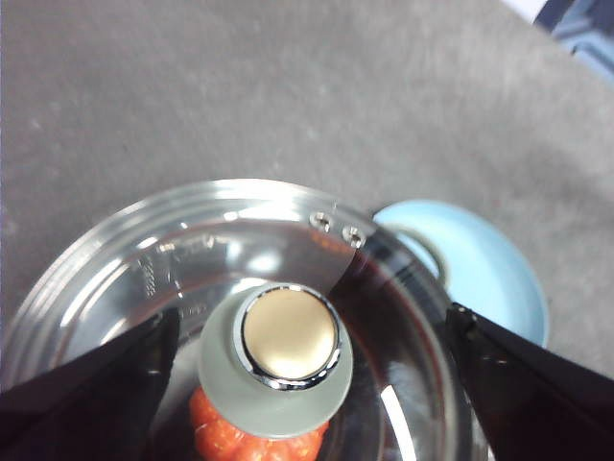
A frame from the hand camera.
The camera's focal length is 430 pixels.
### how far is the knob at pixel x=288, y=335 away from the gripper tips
51 millimetres

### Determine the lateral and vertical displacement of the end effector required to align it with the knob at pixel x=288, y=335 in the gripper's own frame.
left by 11 millimetres, down by 32 millimetres

